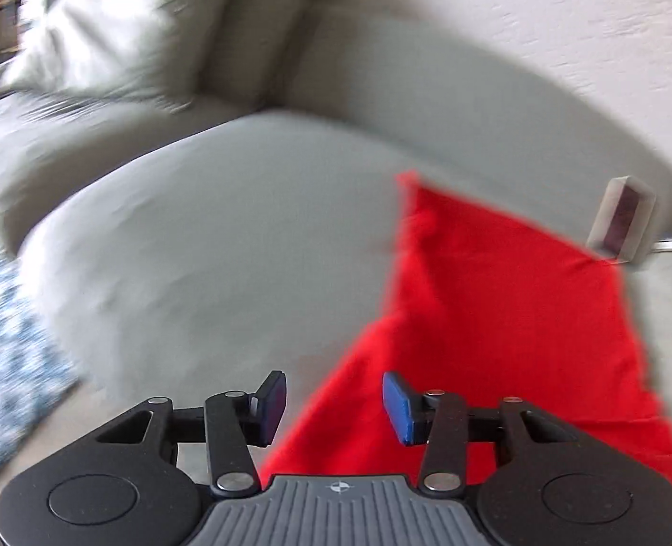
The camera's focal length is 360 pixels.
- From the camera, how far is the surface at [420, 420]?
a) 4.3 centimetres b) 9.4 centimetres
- b)
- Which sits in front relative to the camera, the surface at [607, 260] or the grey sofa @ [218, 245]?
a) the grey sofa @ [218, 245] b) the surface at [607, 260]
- a)
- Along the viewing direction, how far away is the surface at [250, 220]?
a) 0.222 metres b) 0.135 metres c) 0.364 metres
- c)
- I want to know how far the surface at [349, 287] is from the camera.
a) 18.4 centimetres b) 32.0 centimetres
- b)
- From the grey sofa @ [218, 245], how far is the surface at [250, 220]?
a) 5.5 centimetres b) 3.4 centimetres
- a)
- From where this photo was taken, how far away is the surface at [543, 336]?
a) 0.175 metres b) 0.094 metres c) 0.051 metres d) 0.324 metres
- d)
